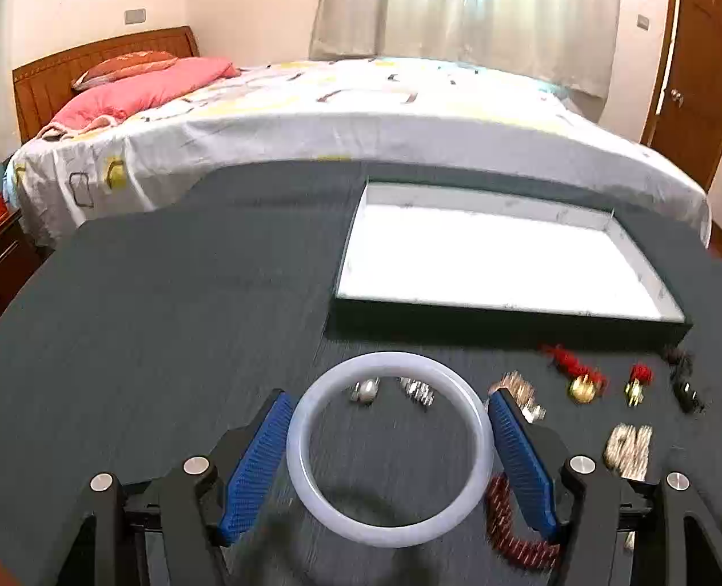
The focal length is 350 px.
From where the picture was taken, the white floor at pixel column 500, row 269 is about 319 mm away.
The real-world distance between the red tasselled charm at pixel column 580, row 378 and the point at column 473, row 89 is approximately 998 mm.
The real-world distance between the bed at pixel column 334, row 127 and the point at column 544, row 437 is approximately 615 mm.
